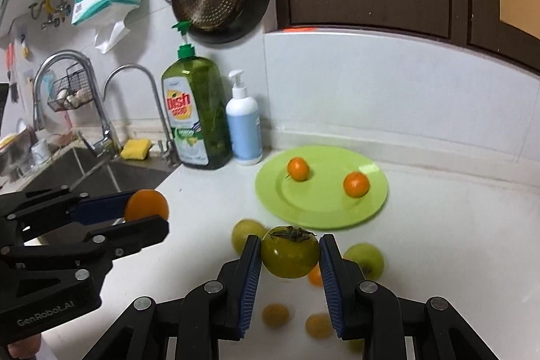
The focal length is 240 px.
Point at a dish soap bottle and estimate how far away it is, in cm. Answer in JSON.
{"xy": [191, 83], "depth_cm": 37.1}
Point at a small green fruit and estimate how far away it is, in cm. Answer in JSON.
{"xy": [363, 254], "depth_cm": 24.4}
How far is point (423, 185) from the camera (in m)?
0.404
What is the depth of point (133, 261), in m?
0.289
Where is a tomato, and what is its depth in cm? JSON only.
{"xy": [289, 250], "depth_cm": 10.8}
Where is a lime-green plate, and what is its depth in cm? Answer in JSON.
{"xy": [317, 203], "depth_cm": 37.8}
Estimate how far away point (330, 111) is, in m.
0.466
